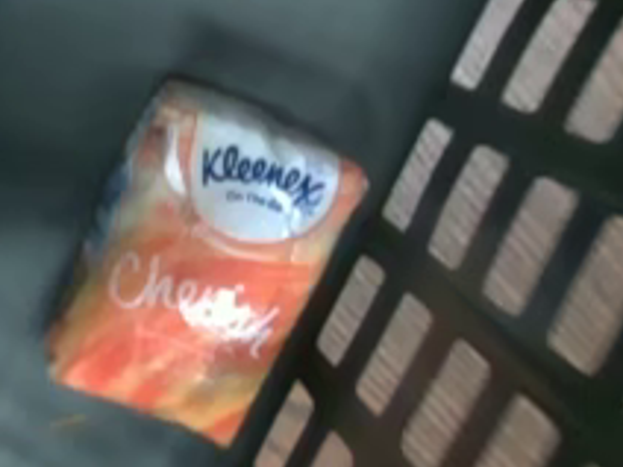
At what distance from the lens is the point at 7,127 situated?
222mm

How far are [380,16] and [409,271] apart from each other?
6.5cm

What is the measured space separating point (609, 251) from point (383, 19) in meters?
0.09

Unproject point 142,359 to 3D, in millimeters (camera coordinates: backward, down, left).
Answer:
(-217, 28, 39)

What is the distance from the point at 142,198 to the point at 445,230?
0.219ft

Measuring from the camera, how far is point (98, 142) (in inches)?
9.00

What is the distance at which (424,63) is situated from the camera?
0.781 feet

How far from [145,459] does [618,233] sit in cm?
14.3

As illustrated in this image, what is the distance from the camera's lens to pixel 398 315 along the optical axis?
0.710ft

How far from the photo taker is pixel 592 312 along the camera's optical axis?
169 mm

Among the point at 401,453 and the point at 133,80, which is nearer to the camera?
the point at 401,453

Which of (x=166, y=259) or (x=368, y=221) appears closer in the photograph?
(x=166, y=259)

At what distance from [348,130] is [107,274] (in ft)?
0.23

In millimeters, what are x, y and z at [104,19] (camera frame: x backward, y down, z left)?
(-220, -51, 49)

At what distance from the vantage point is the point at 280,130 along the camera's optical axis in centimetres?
22.0

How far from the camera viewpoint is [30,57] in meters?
0.22

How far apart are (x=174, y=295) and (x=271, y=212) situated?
0.092ft

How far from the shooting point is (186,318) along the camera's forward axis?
21.4cm

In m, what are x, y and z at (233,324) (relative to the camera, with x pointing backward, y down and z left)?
(-0.217, 0.020, 0.018)

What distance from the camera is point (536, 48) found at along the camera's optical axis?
20.6cm

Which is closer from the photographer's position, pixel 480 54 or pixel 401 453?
pixel 401 453
